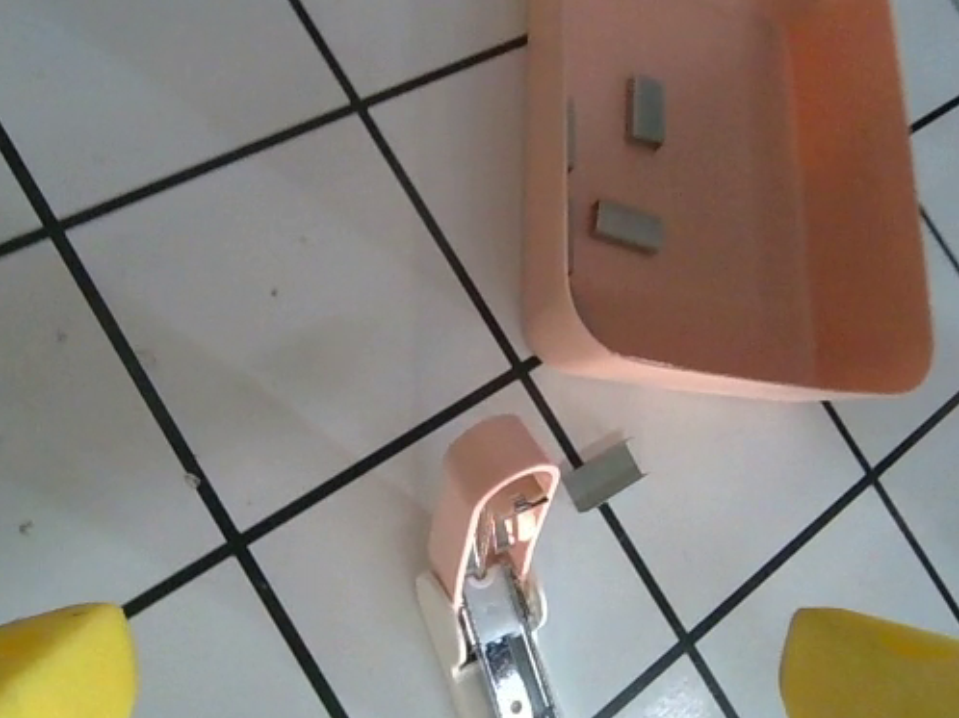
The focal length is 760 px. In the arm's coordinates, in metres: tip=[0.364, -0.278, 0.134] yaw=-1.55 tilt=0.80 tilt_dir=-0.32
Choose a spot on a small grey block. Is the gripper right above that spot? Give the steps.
Small grey block: pixel (624, 226)
Going straight down, the gripper lands at: (306, 613)
Error right in the image: about 0.101 m
Error up in the image: about 0.126 m
Image right, in the arm's axes = (cos(yaw), sin(yaw)) = (cos(-1.55), sin(-1.55)) = (0.021, -1.000)
Image up, in the arm's axes = (-sin(yaw), cos(yaw)) = (1.000, 0.021)
Move = error right * image right + error up * image up = 0.101 * (0.021, -1.000) + 0.126 * (1.000, 0.021) = (0.128, -0.098) m
Target = tip + move = (0.364, -0.278) + (0.128, -0.098) = (0.492, -0.376) m
Length of the move = sqrt(0.128^2 + (-0.098)^2) = 0.161 m
Lined up (within 0.02 m)? 0.161 >= 0.02, so no
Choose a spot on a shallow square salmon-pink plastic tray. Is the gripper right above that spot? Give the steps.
Shallow square salmon-pink plastic tray: pixel (782, 289)
Going straight down, the gripper lands at: (306, 613)
Error right in the image: about 0.167 m
Error up in the image: about 0.113 m
Image right, in the arm's axes = (cos(yaw), sin(yaw)) = (cos(-1.55), sin(-1.55)) = (0.021, -1.000)
Image up, in the arm's axes = (-sin(yaw), cos(yaw)) = (1.000, 0.021)
Move = error right * image right + error up * image up = 0.167 * (0.021, -1.000) + 0.113 * (1.000, 0.021) = (0.117, -0.165) m
Target = tip + move = (0.364, -0.278) + (0.117, -0.165) = (0.481, -0.443) m
Length of the move = sqrt(0.117^2 + (-0.165)^2) = 0.202 m
Lined up (within 0.02 m)? 0.202 >= 0.02, so no
